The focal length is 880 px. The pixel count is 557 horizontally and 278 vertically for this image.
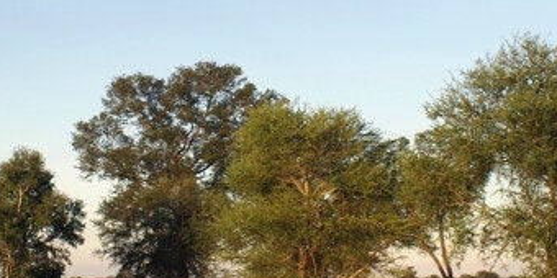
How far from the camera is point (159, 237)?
163 ft

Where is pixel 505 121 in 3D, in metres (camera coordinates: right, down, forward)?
(5.77, -0.43, 22.70)

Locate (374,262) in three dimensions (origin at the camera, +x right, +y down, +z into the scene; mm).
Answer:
(3166, 4099, 29163)

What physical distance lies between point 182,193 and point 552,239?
97.2 ft

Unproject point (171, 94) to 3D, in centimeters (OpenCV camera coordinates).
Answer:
(-656, -275, 5347)

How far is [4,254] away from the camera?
43330 millimetres

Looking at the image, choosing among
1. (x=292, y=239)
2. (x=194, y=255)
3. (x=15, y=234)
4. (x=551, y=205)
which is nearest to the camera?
(x=551, y=205)

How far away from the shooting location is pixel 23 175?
143 ft

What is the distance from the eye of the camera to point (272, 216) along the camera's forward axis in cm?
2848

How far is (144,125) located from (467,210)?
3270cm

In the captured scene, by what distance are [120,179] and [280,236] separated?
26.1 meters

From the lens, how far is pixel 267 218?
28487 millimetres

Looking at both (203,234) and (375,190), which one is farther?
(203,234)

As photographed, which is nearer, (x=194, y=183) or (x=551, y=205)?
(x=551, y=205)

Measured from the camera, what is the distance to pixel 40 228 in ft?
145

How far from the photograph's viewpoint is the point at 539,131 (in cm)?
2225

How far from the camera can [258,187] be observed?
30466 mm

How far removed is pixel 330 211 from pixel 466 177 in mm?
7122

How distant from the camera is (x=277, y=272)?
1151 inches

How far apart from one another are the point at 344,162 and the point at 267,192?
2.87 meters

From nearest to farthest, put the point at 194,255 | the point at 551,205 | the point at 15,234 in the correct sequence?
the point at 551,205 → the point at 15,234 → the point at 194,255

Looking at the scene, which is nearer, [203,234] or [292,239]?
[292,239]

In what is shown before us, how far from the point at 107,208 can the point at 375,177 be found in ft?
80.3
